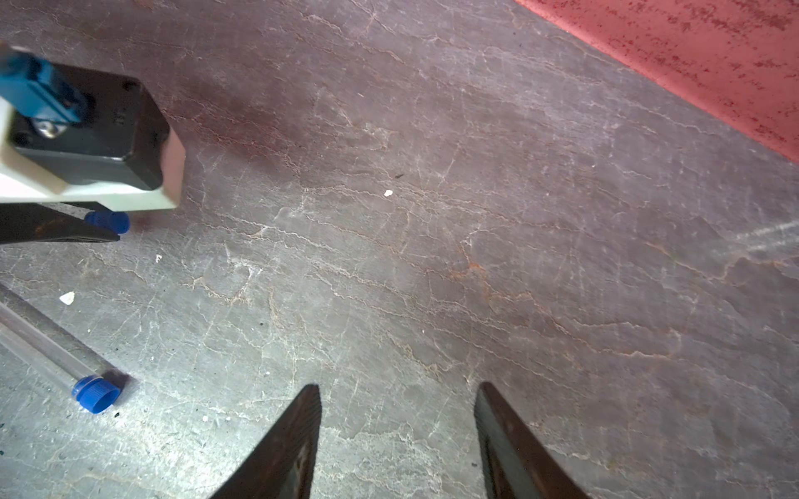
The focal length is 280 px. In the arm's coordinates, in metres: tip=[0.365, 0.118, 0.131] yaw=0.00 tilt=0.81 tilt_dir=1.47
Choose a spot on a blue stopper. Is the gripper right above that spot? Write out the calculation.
Blue stopper: pixel (95, 394)
Going straight down, the gripper lands at: (379, 377)
Error right in the image ≈ -0.175 m
Error up in the image ≈ -0.008 m
Image right, in the arm's axes = (cos(yaw), sin(yaw)) = (cos(0.00), sin(0.00)) = (1.000, 0.000)
Image up, in the arm's axes = (-sin(yaw), cos(yaw)) = (0.000, 1.000)
Move = error right * image right + error up * image up = -0.175 * (1.000, 0.000) + (-0.008) * (0.000, 1.000) = (-0.175, -0.008) m
Goal = tip + move = (0.365, 0.118) + (-0.175, -0.008) = (0.190, 0.110) m
Length of the move = sqrt((-0.175)^2 + (-0.008)^2) = 0.175 m
Lined up (within 0.02 m)? 0.175 >= 0.02, so no
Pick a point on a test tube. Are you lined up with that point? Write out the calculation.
Test tube: pixel (76, 371)
Going straight down, the gripper lands at: (379, 377)
Error right in the image ≈ -0.199 m
Error up in the image ≈ 0.003 m
Image right, in the arm's axes = (cos(yaw), sin(yaw)) = (cos(0.00), sin(0.00)) = (1.000, 0.000)
Image up, in the arm's axes = (-sin(yaw), cos(yaw)) = (0.000, 1.000)
Move = error right * image right + error up * image up = -0.199 * (1.000, 0.000) + 0.003 * (0.000, 1.000) = (-0.199, 0.003) m
Goal = tip + move = (0.365, 0.118) + (-0.199, 0.003) = (0.166, 0.121) m
Length of the move = sqrt((-0.199)^2 + 0.003^2) = 0.199 m
Lined up (within 0.02 m)? 0.199 >= 0.02, so no
